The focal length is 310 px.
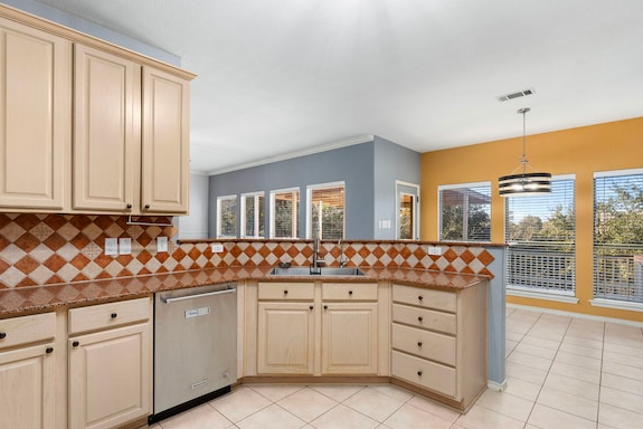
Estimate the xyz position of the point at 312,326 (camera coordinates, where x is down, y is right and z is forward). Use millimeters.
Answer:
(924, -78, 2516)

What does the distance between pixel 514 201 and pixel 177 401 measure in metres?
5.65

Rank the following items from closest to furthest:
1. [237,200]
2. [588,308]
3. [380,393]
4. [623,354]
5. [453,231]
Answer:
[380,393], [623,354], [588,308], [453,231], [237,200]

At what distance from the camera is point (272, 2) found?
80.6 inches

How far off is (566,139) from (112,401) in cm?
631

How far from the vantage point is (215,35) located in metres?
2.40

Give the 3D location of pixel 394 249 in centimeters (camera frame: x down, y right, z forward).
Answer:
(35, 71, 311)

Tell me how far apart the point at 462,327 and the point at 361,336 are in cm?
77

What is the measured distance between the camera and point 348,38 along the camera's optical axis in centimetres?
249

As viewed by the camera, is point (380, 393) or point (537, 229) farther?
point (537, 229)

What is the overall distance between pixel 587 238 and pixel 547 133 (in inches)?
67.2

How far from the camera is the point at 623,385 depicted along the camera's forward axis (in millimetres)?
2713

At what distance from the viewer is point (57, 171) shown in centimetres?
179

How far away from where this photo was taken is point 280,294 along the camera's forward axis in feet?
8.18

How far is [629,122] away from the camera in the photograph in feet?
14.7

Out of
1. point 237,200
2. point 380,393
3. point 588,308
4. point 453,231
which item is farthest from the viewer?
point 237,200

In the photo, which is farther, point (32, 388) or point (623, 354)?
point (623, 354)

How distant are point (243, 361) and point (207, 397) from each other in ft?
1.14

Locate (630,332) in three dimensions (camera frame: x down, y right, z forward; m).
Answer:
(1.51, 3.92, 4.10)

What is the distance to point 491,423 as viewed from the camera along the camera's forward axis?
214cm

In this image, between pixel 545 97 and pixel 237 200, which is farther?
pixel 237 200

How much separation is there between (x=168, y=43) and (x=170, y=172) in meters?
1.11

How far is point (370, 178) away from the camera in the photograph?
5.15 m
